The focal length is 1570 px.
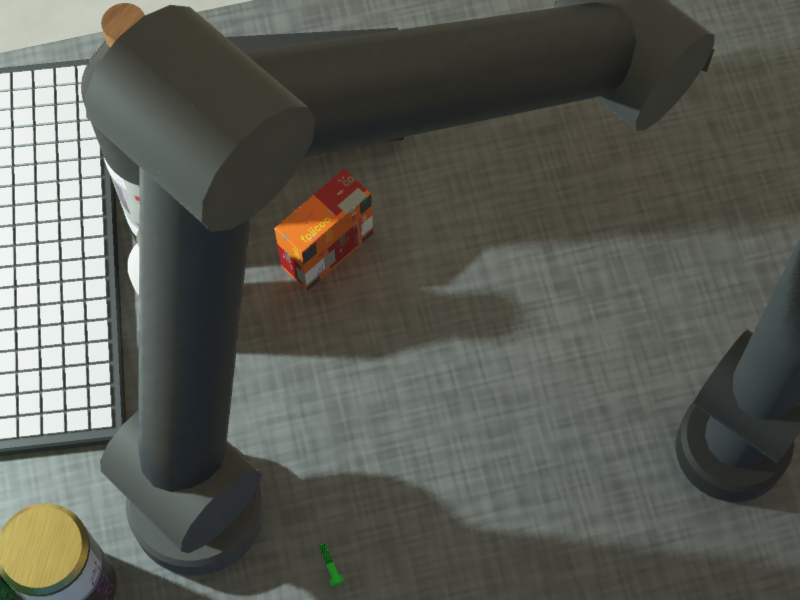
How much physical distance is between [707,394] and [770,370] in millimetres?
106

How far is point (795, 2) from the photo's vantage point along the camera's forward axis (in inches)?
56.07

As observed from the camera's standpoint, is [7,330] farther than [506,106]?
Yes

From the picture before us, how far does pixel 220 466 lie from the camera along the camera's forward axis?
1.11m

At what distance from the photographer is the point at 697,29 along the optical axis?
1011mm

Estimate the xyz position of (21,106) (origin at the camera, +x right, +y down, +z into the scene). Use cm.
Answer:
(-33.0, -16.9, 136.8)

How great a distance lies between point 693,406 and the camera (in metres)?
1.23

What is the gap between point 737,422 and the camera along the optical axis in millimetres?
1122

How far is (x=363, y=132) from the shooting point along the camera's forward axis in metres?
0.85

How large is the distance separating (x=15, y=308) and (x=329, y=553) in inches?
13.10

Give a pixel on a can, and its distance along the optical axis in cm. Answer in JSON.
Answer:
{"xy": [54, 556], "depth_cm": 110.0}

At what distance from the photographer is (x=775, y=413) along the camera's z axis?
1092 mm

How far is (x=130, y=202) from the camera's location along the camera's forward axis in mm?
1219

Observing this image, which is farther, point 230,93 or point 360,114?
point 360,114

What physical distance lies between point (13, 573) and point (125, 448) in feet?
0.38

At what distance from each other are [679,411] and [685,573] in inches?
5.23

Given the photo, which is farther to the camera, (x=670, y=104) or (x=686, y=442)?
(x=686, y=442)

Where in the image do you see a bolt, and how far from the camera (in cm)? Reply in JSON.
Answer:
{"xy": [331, 566], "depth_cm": 121.2}

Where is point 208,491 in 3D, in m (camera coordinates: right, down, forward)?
(-0.134, 0.134, 1.097)
